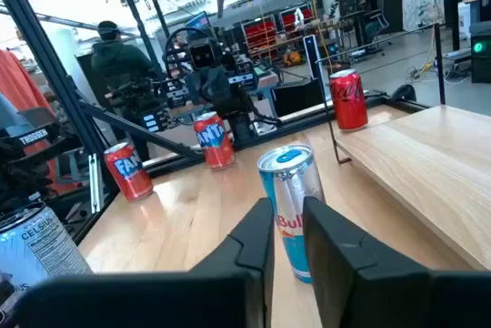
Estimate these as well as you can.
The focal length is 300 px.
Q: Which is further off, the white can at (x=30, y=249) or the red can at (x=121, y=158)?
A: The red can
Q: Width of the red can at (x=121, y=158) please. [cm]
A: 6.1cm
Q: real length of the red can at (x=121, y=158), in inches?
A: 4.8in
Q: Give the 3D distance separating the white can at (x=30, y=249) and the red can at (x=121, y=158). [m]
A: 0.380m
